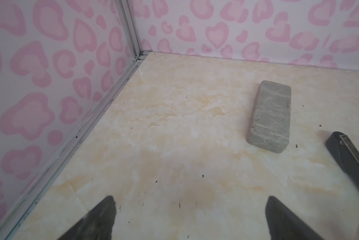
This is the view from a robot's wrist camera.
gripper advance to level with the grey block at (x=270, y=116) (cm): 20.8
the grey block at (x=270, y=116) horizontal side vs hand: right
